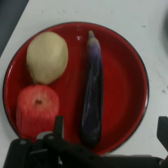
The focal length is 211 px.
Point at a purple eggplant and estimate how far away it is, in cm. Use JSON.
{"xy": [93, 98], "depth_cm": 34.7}
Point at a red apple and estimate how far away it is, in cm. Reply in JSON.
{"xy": [37, 109], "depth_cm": 31.0}
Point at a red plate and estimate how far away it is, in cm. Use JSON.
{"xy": [123, 81], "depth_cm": 37.5}
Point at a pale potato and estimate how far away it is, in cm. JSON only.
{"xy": [47, 57], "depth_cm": 34.6}
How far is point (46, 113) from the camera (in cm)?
30.9
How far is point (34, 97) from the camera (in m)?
0.319
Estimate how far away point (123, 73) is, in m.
0.379
